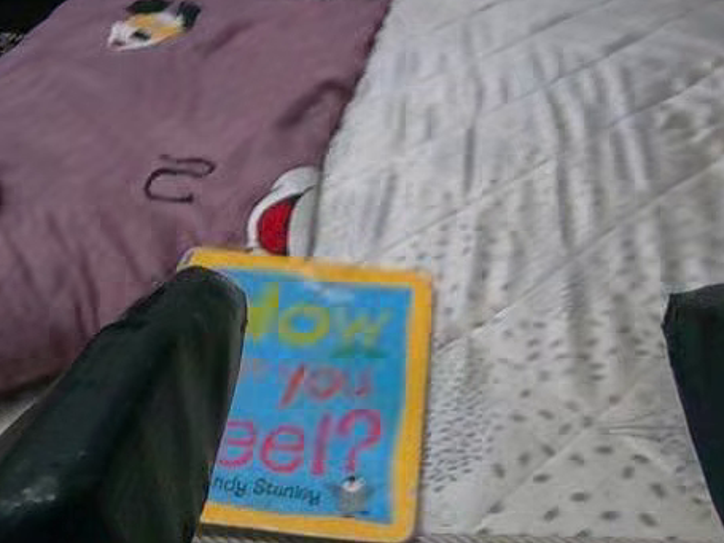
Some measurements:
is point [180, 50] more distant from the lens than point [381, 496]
yes
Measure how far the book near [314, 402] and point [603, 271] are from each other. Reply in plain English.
About 21.6 centimetres.
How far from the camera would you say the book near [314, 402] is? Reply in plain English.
It's about 35.7 centimetres away.
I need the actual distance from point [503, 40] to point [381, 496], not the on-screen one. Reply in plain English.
It comes to 56.0 centimetres.
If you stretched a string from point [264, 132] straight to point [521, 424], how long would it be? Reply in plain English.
It comes to 32.3 centimetres.
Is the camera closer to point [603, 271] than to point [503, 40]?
yes
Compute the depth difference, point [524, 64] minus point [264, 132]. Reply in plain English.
It's 12.4 centimetres farther away.
